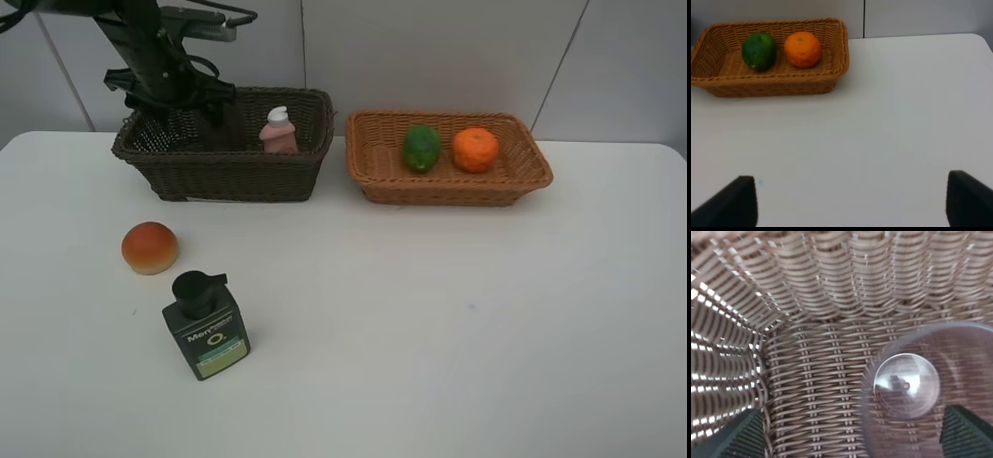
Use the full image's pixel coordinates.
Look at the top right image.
Question: Depth-wise, the tan basket at pixel 771,80 or the surface at 948,76: which comes first?
Answer: tan basket at pixel 771,80

Question: What distance separates the surface at 762,39 from the camera? Answer in cm. Round it. Just the number.
Answer: 56

Question: I'm trying to figure out if the surface at 703,94 or the surface at 955,142 is closer to the camera. Which?
Answer: surface at 955,142

Question: What's the camera depth reading for the surface at 904,49? Answer in cm. Round it. Just the number.
Answer: 65

Question: Is the gap between the camera and the surface at 801,96 smaller than 30 centimetres? Yes or no?
Answer: No

Question: Depth reading at the surface at 934,106? Answer in cm. Round it. Just the number.
Answer: 52

Question: Straight-line distance, the tan basket at pixel 771,80 to the surface at 934,106? Answer in cm. Round it. Just the number.
Answer: 29

